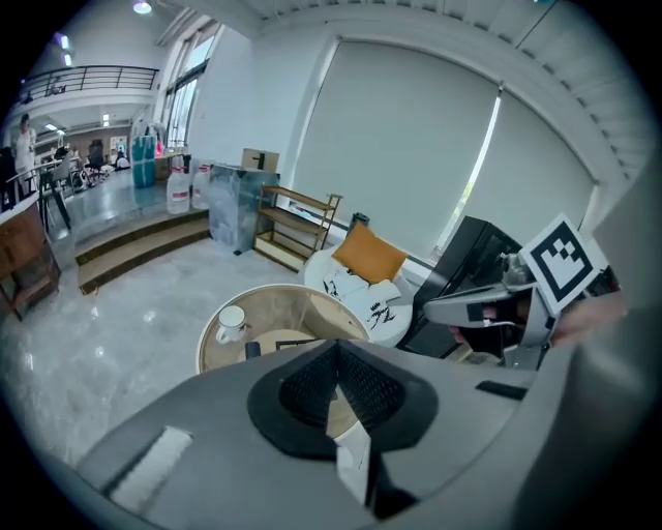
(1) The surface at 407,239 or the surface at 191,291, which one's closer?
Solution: The surface at 191,291
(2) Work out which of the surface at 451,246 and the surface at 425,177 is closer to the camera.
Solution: The surface at 451,246
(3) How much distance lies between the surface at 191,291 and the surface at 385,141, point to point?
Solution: Approx. 2.1 metres
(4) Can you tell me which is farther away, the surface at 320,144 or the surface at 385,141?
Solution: The surface at 320,144
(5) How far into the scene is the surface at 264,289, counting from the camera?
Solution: Approx. 0.6 metres
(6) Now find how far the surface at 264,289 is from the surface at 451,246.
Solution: Approx. 1.2 metres
